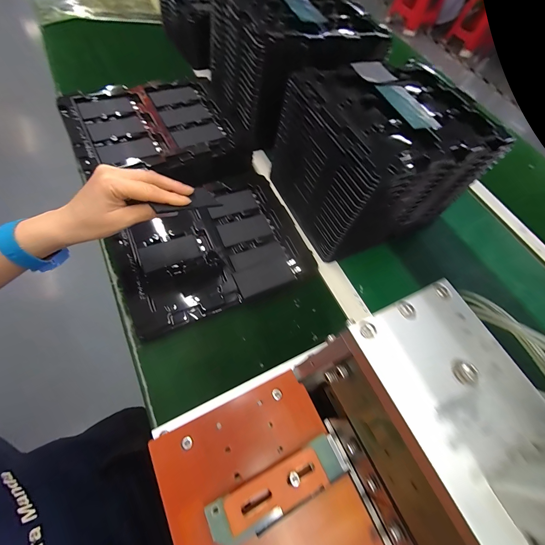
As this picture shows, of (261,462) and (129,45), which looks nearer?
(261,462)

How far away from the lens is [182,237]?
1.365 ft

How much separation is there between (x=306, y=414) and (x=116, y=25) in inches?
40.30

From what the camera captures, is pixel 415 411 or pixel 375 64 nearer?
pixel 415 411

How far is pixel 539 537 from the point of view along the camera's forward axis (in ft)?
0.36

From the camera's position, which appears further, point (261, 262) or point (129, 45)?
point (129, 45)

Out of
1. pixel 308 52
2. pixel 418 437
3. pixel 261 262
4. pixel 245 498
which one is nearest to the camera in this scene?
pixel 418 437

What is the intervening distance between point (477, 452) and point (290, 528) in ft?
0.52

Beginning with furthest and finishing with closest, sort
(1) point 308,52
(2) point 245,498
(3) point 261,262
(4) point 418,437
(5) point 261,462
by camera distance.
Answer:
(1) point 308,52 → (3) point 261,262 → (5) point 261,462 → (2) point 245,498 → (4) point 418,437

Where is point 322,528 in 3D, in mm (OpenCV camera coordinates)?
(39, 198, 210)

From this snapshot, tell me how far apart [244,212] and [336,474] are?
1.212 ft

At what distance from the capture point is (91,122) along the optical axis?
0.46m

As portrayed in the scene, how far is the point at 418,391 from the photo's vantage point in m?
0.14

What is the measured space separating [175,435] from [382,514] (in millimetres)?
170

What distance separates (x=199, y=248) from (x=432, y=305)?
0.33 m

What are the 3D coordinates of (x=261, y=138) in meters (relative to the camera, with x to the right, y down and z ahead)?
(-0.022, -0.269, 0.546)

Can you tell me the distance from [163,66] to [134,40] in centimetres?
8.9

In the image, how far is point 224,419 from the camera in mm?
241

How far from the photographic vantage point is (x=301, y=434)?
9.27 inches

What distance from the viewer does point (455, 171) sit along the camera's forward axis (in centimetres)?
37.8

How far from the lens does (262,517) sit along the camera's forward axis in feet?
0.66

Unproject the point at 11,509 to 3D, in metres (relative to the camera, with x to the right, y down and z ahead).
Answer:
(-0.164, 0.149, 0.171)

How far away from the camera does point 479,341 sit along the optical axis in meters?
0.16
